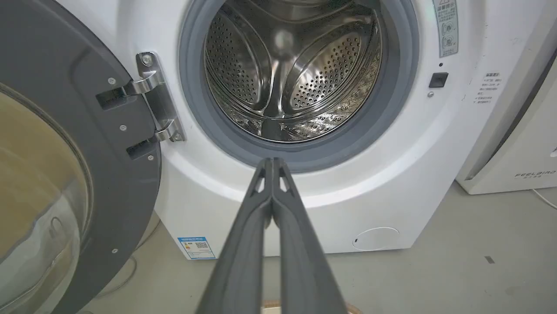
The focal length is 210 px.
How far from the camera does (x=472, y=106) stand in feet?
1.026

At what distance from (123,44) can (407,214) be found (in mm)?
596

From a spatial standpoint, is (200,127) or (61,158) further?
(200,127)

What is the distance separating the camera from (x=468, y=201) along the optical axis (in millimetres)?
711

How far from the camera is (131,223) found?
319 millimetres

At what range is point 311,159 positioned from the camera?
0.404 metres

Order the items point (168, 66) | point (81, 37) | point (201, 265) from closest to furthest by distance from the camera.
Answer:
point (81, 37) < point (168, 66) < point (201, 265)

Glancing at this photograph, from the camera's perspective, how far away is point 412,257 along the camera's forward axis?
573mm

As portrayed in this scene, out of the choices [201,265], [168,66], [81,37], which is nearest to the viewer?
[81,37]

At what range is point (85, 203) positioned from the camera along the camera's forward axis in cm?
25.4

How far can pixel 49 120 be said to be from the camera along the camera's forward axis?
0.693 feet

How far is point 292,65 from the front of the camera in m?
0.673

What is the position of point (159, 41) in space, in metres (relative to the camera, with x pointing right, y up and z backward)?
(-0.153, 0.145, -0.277)

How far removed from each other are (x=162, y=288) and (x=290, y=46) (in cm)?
76.4

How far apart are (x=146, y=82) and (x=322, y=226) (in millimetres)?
436

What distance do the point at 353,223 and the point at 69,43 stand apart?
21.56 inches

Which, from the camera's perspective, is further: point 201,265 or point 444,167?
point 201,265

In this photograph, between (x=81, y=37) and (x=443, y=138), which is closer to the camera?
(x=81, y=37)

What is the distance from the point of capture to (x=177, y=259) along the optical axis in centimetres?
61.7

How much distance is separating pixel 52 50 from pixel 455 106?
19.97 inches

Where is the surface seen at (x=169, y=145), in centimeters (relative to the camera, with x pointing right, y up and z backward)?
(-18.5, 1.0, -36.7)

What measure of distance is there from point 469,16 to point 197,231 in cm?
60.9

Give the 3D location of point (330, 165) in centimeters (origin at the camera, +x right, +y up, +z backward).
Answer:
(10.3, -2.8, -40.6)
